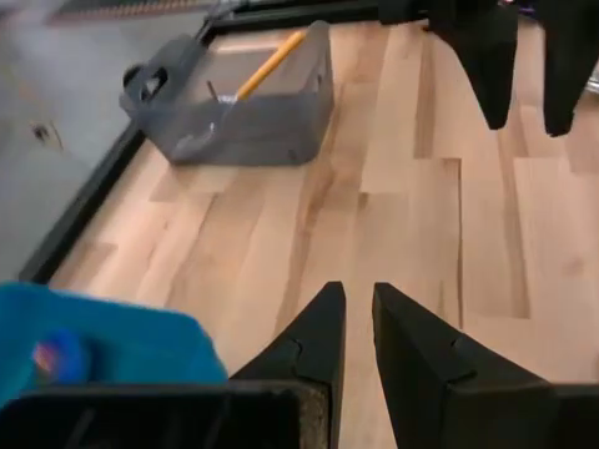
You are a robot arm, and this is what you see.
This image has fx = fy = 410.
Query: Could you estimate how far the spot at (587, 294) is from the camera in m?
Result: 0.26 m
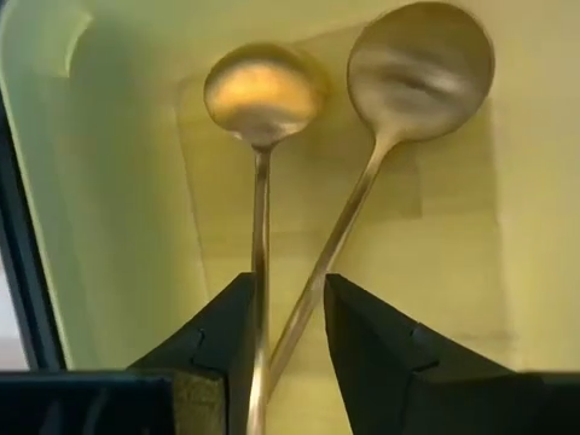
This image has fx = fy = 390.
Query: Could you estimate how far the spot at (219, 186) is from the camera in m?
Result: 0.15 m
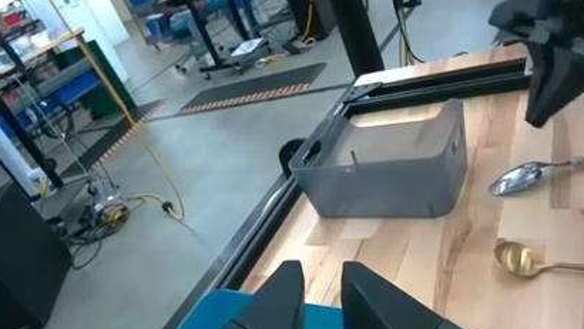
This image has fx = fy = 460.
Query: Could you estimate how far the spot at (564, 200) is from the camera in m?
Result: 0.47 m
